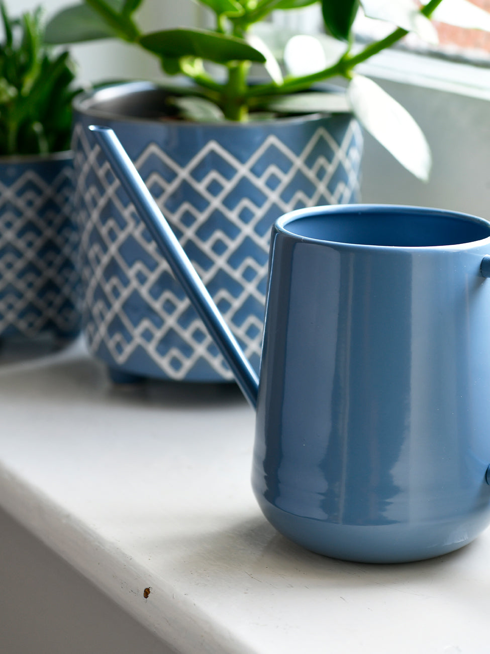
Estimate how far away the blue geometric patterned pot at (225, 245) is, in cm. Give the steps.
Edges: (183, 87), (183, 380)
Real size ≈ 13.6 cm
Apparent size = 380 - 87 = 293 px
Focal length ≈ 1950 px
Depth = focal length · real size / apparent size = 1950 · 13.6 / 293 = 90.5 cm
